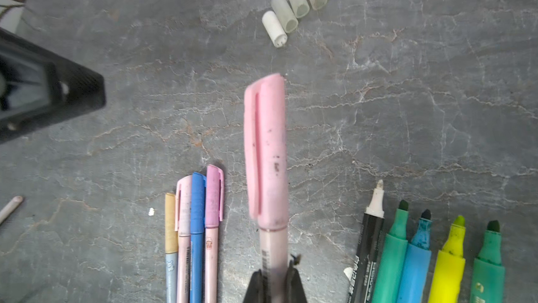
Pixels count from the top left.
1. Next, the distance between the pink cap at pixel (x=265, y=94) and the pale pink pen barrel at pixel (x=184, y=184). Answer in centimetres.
Around 17 cm
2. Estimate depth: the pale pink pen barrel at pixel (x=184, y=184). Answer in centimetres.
Around 23 cm
